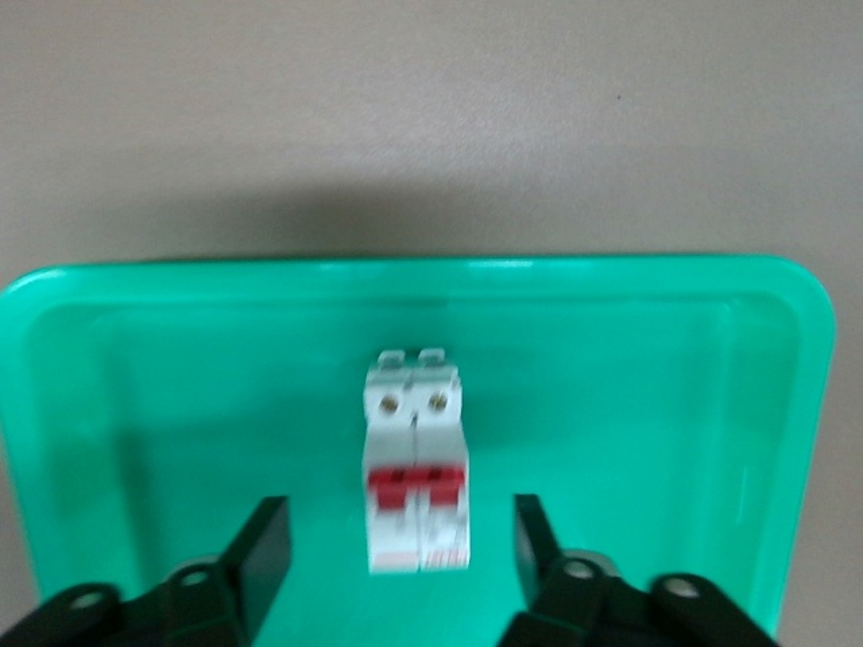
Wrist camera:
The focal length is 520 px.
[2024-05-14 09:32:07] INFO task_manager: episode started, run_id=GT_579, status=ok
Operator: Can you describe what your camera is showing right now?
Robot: A white two-pole circuit breaker with a red switch sits in a green tray on a plain greyish-beige surface, with two black gripper fingers at the bottom of the view.
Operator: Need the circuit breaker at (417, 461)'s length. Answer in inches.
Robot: 3.1
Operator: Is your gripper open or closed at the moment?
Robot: It's open.
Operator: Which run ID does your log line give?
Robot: GT_579
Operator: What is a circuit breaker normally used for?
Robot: Cutting off power during an electrical fault.
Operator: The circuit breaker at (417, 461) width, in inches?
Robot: 1.4
